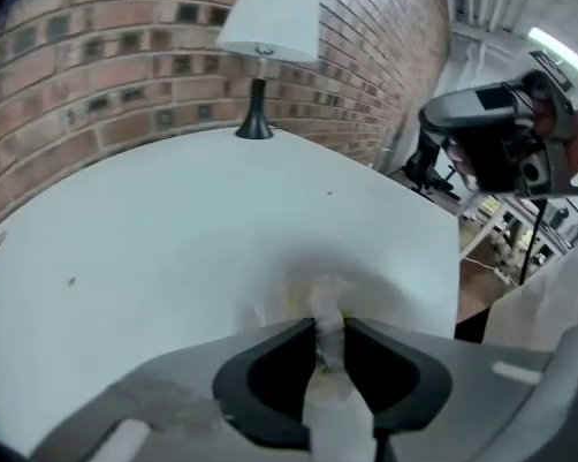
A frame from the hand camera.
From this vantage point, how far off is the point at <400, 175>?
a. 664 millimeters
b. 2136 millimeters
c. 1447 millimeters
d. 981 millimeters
b. 2136 millimeters
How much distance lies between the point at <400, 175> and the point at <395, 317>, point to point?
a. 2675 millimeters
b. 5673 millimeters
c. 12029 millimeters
a. 2675 millimeters
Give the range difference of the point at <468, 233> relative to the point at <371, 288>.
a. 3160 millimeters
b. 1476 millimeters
b. 1476 millimeters
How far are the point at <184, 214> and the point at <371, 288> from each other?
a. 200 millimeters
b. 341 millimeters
a. 200 millimeters
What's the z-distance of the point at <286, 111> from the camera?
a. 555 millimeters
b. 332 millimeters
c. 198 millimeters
a. 555 millimeters
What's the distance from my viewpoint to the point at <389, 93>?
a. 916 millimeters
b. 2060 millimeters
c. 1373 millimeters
a. 916 millimeters
